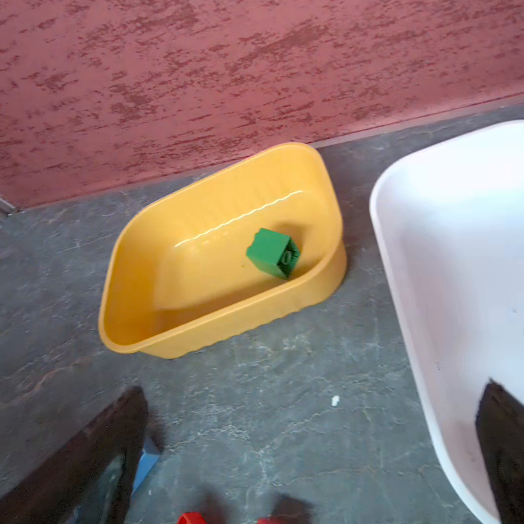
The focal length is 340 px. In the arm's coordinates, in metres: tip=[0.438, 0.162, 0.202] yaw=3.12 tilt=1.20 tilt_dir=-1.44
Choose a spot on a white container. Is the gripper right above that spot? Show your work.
White container: at (508, 235)
Where the gripper would land: (406, 471)
Offset right in the image ≈ 0.117 m
Offset up in the image ≈ 0.149 m
Image right, in the arm's axes = (cos(yaw), sin(yaw)) = (cos(3.12), sin(3.12)) = (-1.000, 0.022)
Image up, in the arm's axes = (-sin(yaw), cos(yaw)) = (-0.022, -1.000)
Move = offset right × image right + offset up × image up = 0.117 × (-1.000, 0.022) + 0.149 × (-0.022, -1.000) = (-0.120, -0.146) m
Goal = tip + move = (0.438, 0.162) + (-0.120, -0.146) = (0.318, 0.016) m
Distance to move = √((-0.120)² + (-0.146)²) = 0.189 m
Lined up (within 0.02 m)? 0.189 ≥ 0.02, so no
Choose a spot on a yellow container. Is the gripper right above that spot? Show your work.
Yellow container: at (124, 256)
Where the gripper would land: (406, 471)
Offset right in the image ≈ -0.256 m
Offset up in the image ≈ 0.185 m
Image right, in the arm's axes = (cos(yaw), sin(yaw)) = (cos(3.12), sin(3.12)) = (-1.000, 0.022)
Image up, in the arm's axes = (-sin(yaw), cos(yaw)) = (-0.022, -1.000)
Move = offset right × image right + offset up × image up = -0.256 × (-1.000, 0.022) + 0.185 × (-0.022, -1.000) = (0.252, -0.191) m
Goal = tip + move = (0.438, 0.162) + (0.252, -0.191) = (0.690, -0.029) m
Distance to move = √(0.252² + (-0.191)²) = 0.316 m
Lined up (within 0.02 m)? 0.316 ≥ 0.02, so no
